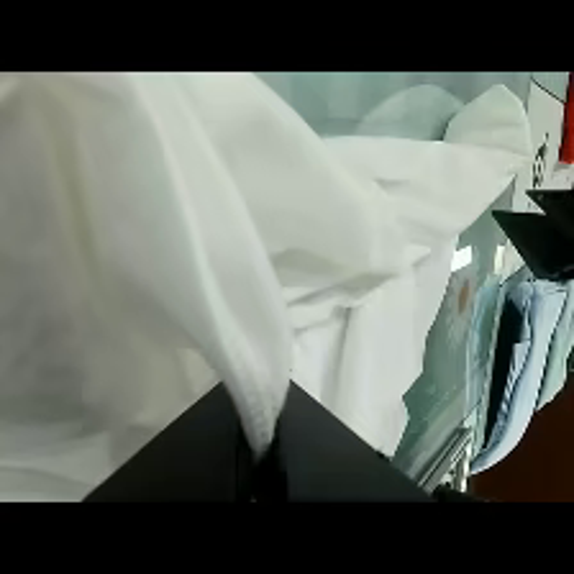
> In this image, is the spot at pixel (16, 152) over 300 mm away from the camera? (yes/no)
No
> What's the straight distance from the spot at pixel (493, 354) over to the spot at pixel (498, 329)?
The spot at pixel (493, 354) and the spot at pixel (498, 329) are 40 mm apart.
> Which sits closer to the camera, the spot at pixel (539, 360) or the spot at pixel (498, 329), in this frame?
Of the two, the spot at pixel (539, 360) and the spot at pixel (498, 329), the one nearest the camera is the spot at pixel (498, 329).
> please estimate depth for the spot at pixel (493, 354)
In camera coordinates, the spot at pixel (493, 354) has a depth of 910 mm.
> Please give distance of the spot at pixel (539, 360) from the spot at pixel (526, 313).
The spot at pixel (539, 360) and the spot at pixel (526, 313) are 129 mm apart.
> Distance of the spot at pixel (526, 313) from camera < 670 mm? (yes/no)
No
